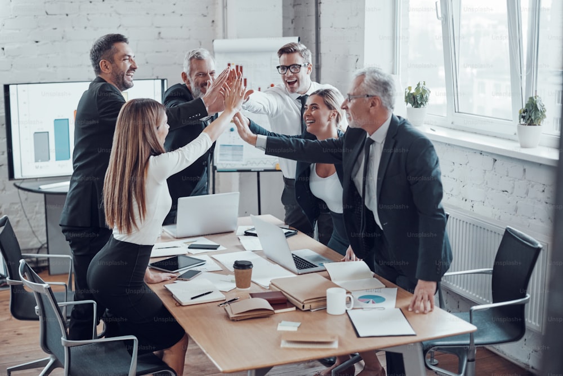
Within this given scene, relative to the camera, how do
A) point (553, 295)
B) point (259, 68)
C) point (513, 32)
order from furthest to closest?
point (259, 68) > point (513, 32) > point (553, 295)

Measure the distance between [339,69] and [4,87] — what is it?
252 centimetres

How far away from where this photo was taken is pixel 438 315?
2.03 meters

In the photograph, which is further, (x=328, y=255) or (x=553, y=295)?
(x=328, y=255)

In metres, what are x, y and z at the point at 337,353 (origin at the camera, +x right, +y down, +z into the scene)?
(0.17, 0.50, 1.73)

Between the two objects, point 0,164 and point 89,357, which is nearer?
point 89,357

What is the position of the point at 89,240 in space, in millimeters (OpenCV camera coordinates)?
(-951, 262, 2842)

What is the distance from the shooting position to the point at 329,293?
204 cm

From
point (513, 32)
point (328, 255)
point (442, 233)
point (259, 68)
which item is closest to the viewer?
point (442, 233)

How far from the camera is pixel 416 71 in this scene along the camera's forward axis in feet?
13.5

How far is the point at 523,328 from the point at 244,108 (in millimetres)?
1874

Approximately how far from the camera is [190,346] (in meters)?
3.42

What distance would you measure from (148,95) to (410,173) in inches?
120

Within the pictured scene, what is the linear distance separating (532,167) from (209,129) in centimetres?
165

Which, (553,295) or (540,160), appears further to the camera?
(540,160)

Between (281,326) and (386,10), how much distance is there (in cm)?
296

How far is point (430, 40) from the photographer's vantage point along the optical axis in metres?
3.96

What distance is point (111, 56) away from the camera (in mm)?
2916

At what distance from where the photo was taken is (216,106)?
295 cm

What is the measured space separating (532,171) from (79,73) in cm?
357

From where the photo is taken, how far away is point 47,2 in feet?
15.1

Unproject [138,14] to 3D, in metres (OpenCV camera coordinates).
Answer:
(-1.21, -1.47, 4.88)

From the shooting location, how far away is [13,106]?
4324mm
